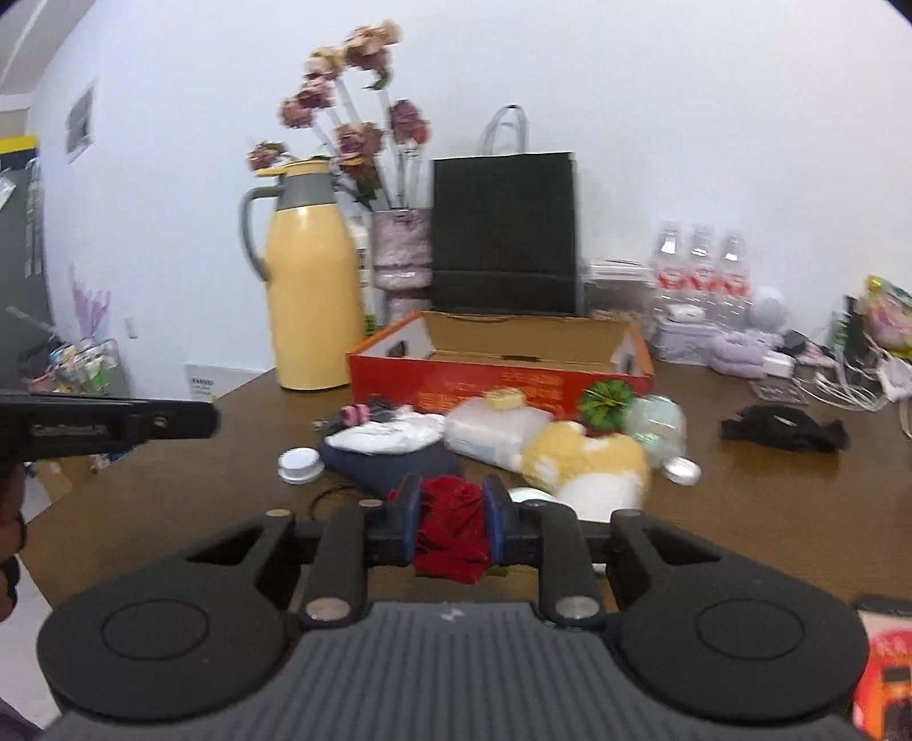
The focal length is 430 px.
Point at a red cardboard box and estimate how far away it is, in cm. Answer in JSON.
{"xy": [391, 366], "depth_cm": 45.2}
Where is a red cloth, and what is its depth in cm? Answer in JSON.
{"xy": [451, 549], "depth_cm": 10.7}
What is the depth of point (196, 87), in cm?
83.3
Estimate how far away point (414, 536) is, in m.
0.10
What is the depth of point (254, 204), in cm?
92.2
